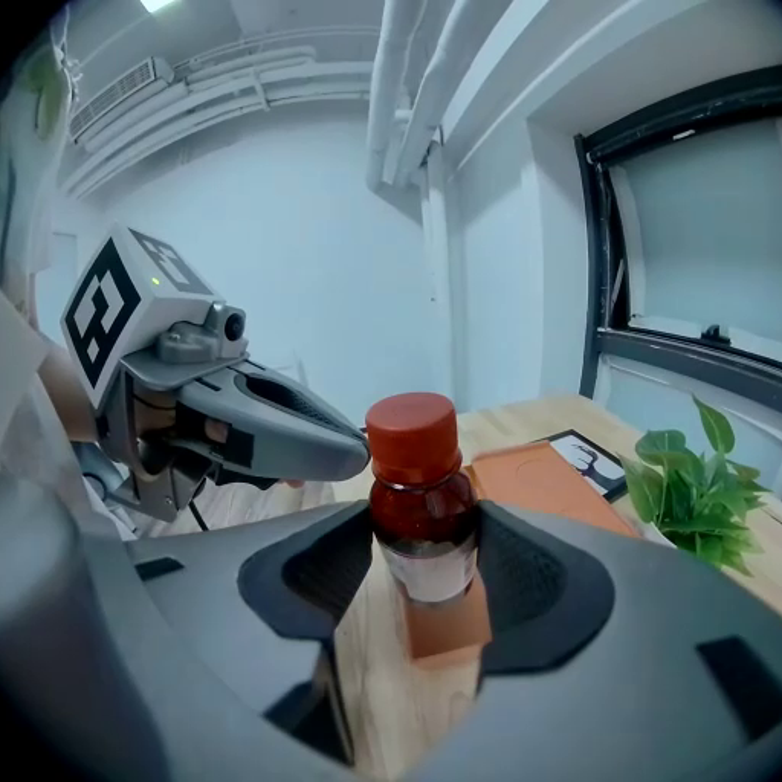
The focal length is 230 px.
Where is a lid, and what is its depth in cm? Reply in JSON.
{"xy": [413, 436], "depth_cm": 7.8}
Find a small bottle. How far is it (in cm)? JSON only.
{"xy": [423, 503], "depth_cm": 8.5}
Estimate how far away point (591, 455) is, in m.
0.402
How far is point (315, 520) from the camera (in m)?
0.077
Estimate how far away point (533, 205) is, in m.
0.689
